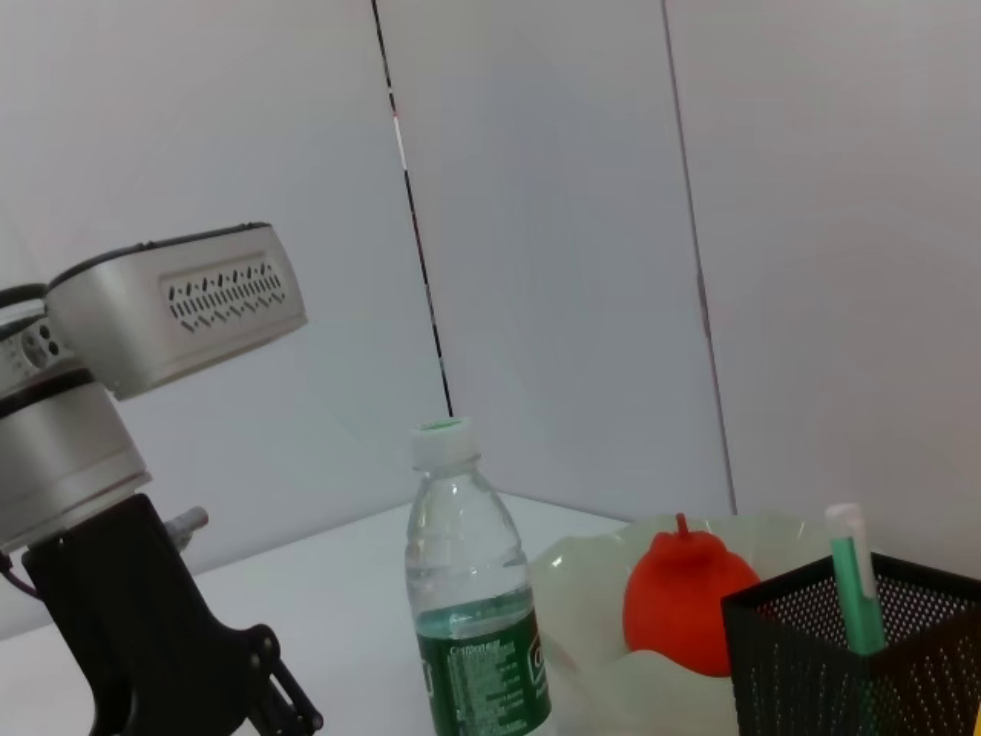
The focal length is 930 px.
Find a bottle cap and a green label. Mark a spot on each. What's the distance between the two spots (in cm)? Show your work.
Bottle cap: at (445, 443), depth ~ 43.0 cm
Green label: at (485, 681), depth ~ 43.0 cm
Difference in the image plane ~ 11.1 cm
Depth difference = 43.0 - 43.0 = 0.0 cm
Total distance = sqrt(difference in the image plane**2 + depth difference**2) = sqrt(11.1**2 + 0.0**2) = 11.1 cm
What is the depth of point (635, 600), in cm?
53.8
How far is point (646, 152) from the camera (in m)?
0.685
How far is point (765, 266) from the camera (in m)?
0.617
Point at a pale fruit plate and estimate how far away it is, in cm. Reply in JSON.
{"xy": [638, 693], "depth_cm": 44.9}
